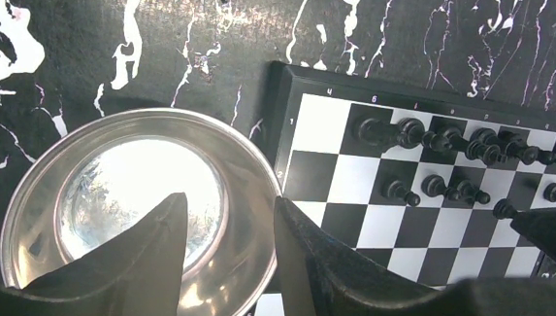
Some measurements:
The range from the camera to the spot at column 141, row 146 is 9 in.
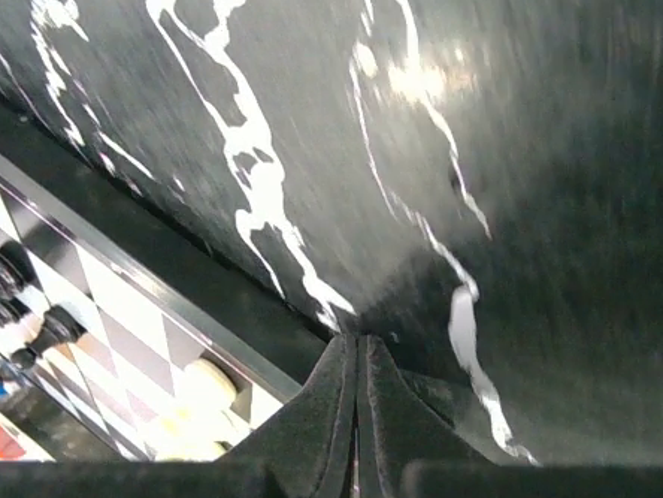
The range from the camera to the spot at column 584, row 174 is 3 in.
